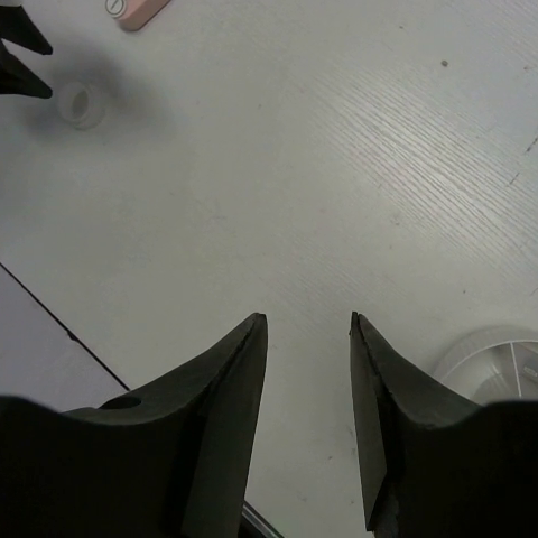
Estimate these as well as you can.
Q1. What's the spacing between the jaw tips and the round white divided bowl near <499, 363>? [centimeters] Leave out the unit.
A1. 25

